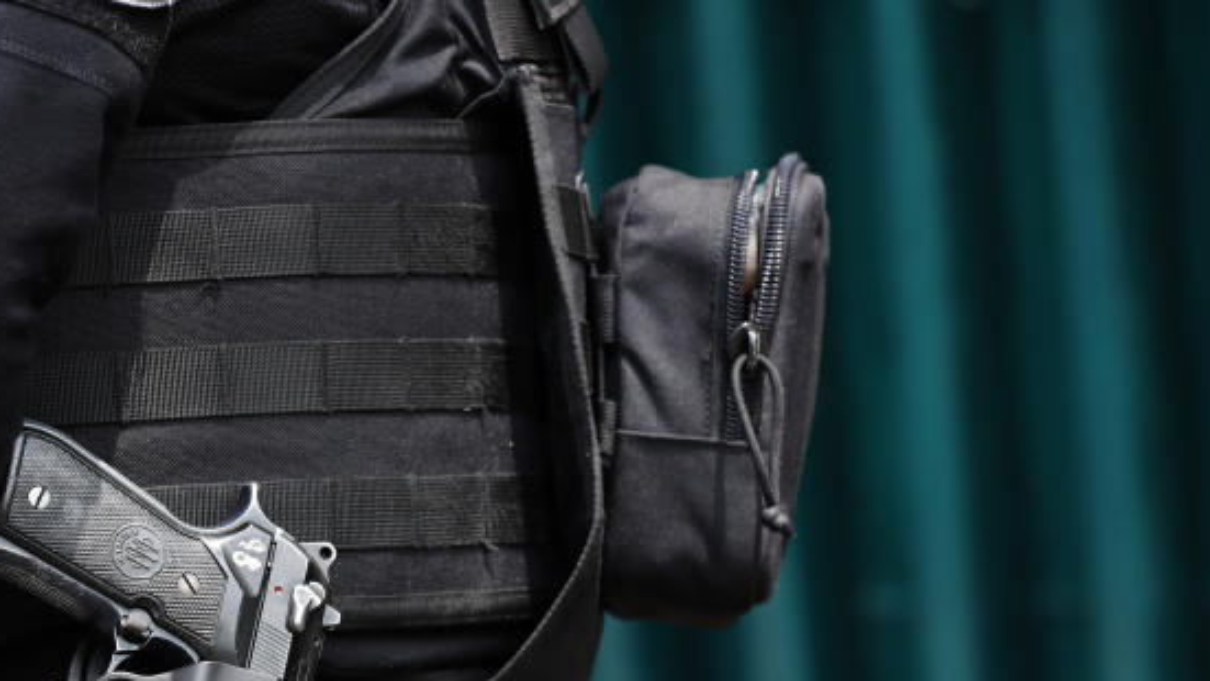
<question>Less than 3 m from the camera: is that where the pouch zipper @ (758, 310) is?</question>
<answer>yep</answer>
<question>Please determine how far apart the surface at (75, 339) and the pouch zipper @ (758, 310) are.</question>
<answer>It comes to 0.27 m.</answer>
<question>Less than 3 m from the camera: is that where the black utility pouch is?</question>
<answer>yep</answer>
<question>So how far away from us is the surface at (607, 519) in this picture?</question>
<answer>1.35 m, roughly.</answer>
